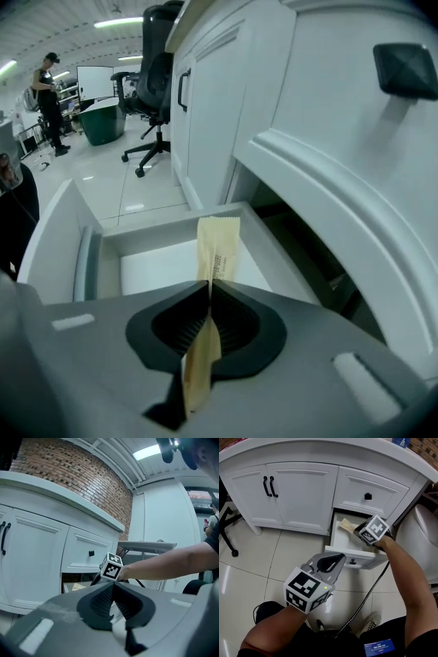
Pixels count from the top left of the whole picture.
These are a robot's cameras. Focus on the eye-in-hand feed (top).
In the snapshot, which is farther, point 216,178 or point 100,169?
point 100,169

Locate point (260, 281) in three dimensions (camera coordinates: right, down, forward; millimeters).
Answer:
(66, 98, 188)

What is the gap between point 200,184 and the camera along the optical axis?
325 mm

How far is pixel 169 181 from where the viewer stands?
81.7 cm

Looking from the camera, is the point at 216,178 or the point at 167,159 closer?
the point at 216,178

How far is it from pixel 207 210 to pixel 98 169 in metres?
1.30

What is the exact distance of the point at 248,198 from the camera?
9.07 inches

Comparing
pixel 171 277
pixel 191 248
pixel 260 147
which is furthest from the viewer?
pixel 191 248

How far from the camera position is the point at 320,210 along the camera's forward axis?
0.249 ft

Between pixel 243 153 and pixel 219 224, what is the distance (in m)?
0.09

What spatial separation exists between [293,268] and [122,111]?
3.854 feet

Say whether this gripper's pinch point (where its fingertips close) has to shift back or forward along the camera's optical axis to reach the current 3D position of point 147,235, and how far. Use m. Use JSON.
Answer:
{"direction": "forward", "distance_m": 0.056}

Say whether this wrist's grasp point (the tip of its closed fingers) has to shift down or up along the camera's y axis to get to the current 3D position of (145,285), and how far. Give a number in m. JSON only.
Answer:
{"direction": "down", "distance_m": 0.042}

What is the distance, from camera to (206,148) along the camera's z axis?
0.24 metres

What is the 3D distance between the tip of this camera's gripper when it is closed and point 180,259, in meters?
0.09

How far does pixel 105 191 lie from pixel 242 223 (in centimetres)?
95.1

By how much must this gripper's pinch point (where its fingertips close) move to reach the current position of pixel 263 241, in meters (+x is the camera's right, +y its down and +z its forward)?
(0.081, -0.019, 0.078)

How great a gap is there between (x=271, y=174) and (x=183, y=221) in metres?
0.12

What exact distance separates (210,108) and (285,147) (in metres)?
0.17

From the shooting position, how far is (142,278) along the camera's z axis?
0.16 m

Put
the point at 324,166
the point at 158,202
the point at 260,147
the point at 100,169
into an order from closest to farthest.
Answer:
the point at 324,166 < the point at 260,147 < the point at 158,202 < the point at 100,169

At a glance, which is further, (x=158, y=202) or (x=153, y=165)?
(x=153, y=165)

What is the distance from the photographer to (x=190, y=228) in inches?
7.48

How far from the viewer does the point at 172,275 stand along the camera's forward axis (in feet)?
0.55

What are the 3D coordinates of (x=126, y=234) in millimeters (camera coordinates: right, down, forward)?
(-122, 21, 145)

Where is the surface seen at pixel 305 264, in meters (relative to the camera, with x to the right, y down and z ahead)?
(0.241, 0.126, 0.313)

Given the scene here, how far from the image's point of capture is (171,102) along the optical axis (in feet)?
1.56
